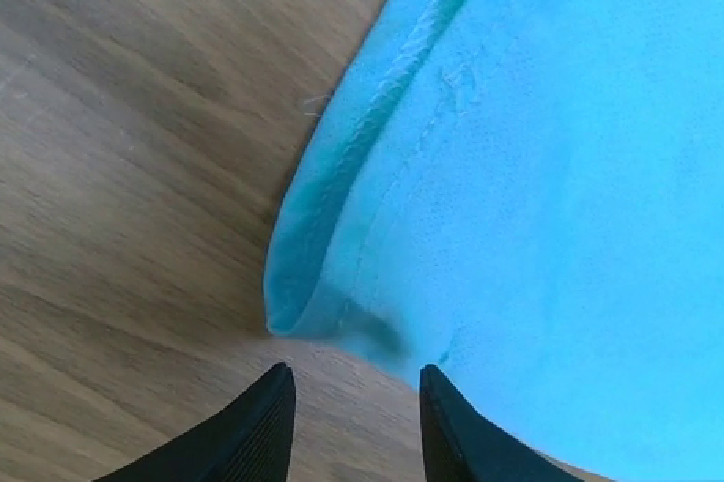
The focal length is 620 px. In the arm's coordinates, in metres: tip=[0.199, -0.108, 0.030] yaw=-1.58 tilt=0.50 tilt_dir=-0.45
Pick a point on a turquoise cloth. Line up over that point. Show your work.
Turquoise cloth: pixel (586, 186)
Where the gripper would land: (339, 347)
Gap right in the picture: about 0.067 m
Gap up in the picture: about 0.040 m
Picture right, in the arm's axes = (cos(yaw), sin(yaw)) = (cos(-1.58), sin(-1.58)) = (-0.009, -1.000)
Picture up, in the arm's axes = (-sin(yaw), cos(yaw)) = (1.000, -0.009)
Move = gap right * picture right + gap up * picture up = 0.067 * (-0.009, -1.000) + 0.040 * (1.000, -0.009) = (0.039, -0.067) m
Target = tip + move = (0.199, -0.108) + (0.039, -0.067) = (0.238, -0.175) m
Distance to move = sqrt(0.039^2 + (-0.067)^2) = 0.078 m
Already lined up (within 0.02 m)? 0.078 >= 0.02, so no
